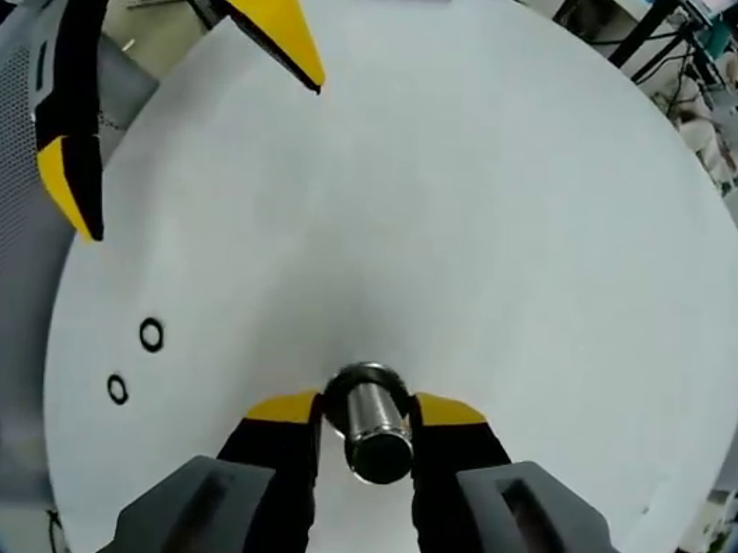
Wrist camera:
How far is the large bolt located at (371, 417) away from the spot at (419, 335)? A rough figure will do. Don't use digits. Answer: Six centimetres.
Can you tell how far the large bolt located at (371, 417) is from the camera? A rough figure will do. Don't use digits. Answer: Eight centimetres.
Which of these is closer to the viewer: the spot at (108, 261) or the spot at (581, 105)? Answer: The spot at (108, 261).
